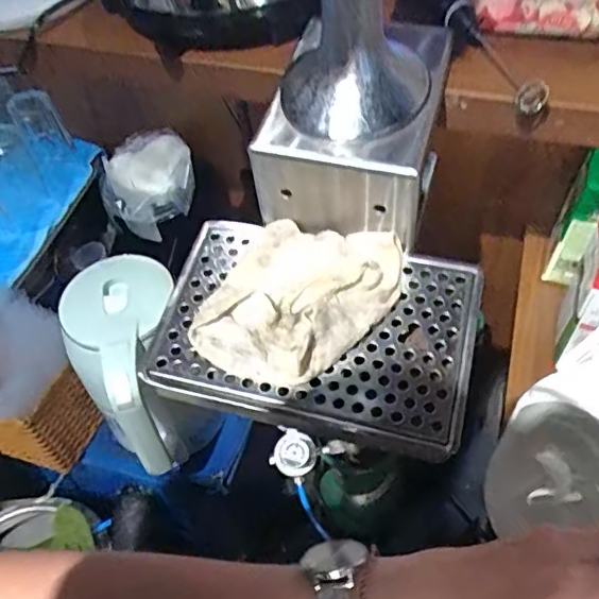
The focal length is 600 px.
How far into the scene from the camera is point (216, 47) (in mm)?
545

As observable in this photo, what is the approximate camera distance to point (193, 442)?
0.82 m

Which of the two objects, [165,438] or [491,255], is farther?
[491,255]

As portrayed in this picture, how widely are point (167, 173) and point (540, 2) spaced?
1.772 feet

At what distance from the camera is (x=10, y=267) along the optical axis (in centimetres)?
88.4

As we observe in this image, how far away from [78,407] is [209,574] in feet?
1.84

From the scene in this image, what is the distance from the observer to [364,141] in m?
0.43

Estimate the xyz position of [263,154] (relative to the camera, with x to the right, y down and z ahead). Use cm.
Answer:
(-2.7, -10.9, 44.9)

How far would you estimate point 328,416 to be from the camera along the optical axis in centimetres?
42.2

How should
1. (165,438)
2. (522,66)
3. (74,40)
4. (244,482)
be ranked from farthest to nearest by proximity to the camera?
(244,482) > (165,438) > (74,40) > (522,66)

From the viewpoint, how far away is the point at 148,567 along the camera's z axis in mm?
300

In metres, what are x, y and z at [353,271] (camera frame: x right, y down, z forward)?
(0.041, -0.021, 0.453)

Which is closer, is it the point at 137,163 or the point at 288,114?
the point at 288,114

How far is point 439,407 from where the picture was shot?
1.369ft

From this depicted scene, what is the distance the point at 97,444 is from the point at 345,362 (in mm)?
532

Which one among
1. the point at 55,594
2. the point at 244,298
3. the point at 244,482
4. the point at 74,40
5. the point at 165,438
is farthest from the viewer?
the point at 244,482

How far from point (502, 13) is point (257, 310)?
12.65 inches

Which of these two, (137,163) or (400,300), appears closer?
(400,300)

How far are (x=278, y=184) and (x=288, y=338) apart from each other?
12.1cm

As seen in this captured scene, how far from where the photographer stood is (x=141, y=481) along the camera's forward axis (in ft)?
2.77

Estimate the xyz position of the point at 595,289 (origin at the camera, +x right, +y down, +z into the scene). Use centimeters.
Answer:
(28.3, -1.0, 57.4)

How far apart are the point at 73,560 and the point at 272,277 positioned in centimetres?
23.9

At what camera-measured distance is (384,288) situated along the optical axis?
1.492 feet
